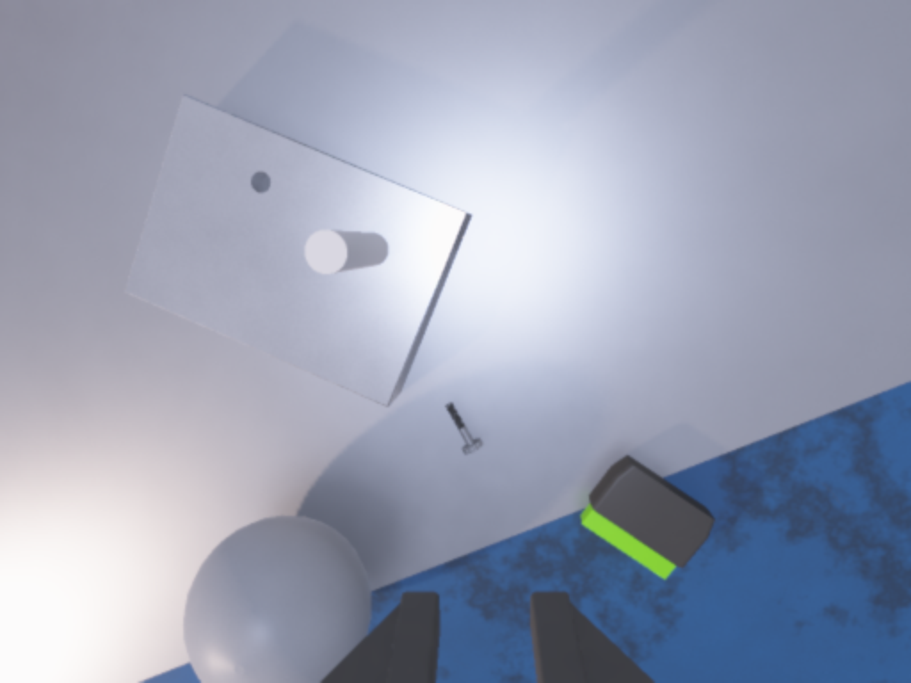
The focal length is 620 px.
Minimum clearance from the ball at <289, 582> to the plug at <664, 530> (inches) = 2.8
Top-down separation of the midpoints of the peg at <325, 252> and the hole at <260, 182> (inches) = 1.5
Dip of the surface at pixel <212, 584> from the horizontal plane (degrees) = 52
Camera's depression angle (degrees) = 78
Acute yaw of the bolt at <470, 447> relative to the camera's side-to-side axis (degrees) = 60
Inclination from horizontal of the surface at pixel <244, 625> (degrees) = 23
